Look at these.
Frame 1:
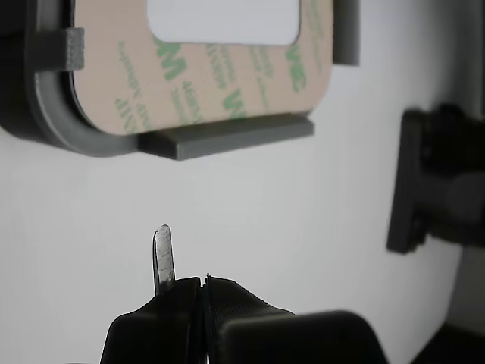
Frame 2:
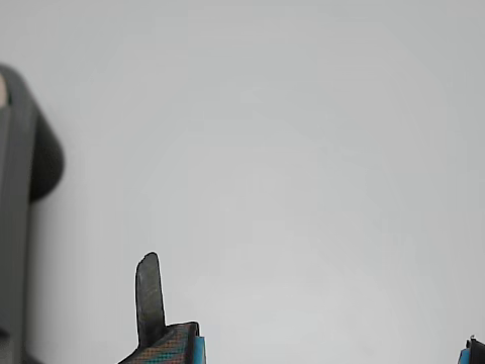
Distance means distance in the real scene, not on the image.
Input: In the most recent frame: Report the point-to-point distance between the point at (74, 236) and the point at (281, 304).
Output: 10.3 cm
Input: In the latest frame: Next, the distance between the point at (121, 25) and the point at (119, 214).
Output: 12.0 cm
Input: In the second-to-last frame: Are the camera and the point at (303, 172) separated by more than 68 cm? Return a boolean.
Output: false
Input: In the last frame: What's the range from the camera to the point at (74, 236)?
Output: 32.1 cm
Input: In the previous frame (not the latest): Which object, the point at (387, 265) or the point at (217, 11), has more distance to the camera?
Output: the point at (387, 265)
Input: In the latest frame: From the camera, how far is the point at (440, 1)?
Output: 37.0 cm
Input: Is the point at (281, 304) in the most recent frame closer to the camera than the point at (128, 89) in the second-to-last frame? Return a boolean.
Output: false
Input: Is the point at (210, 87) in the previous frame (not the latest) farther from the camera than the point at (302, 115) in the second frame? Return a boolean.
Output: false
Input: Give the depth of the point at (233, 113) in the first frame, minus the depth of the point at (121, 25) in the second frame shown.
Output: -16.5 cm
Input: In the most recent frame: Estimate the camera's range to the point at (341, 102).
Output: 34.3 cm
